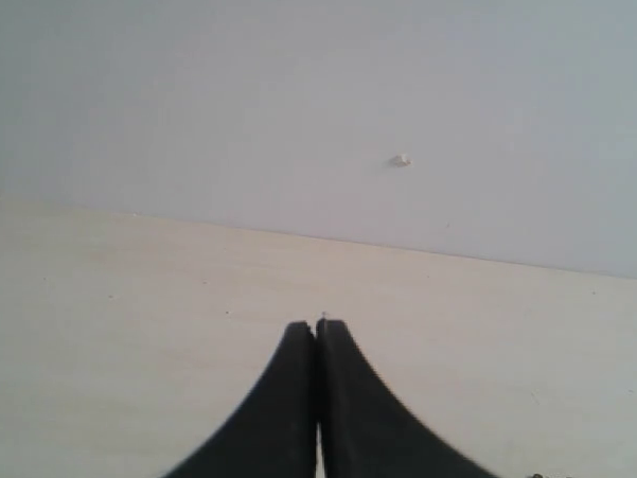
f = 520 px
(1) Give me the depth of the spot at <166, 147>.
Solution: 0.623 m or so.
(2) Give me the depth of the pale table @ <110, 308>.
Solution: 0.488 m or so.
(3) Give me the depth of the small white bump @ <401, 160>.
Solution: 0.637 m or so.
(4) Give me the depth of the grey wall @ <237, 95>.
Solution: 0.591 m or so.
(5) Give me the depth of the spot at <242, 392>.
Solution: 0.418 m or so.
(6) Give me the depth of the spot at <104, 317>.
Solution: 0.475 m or so.
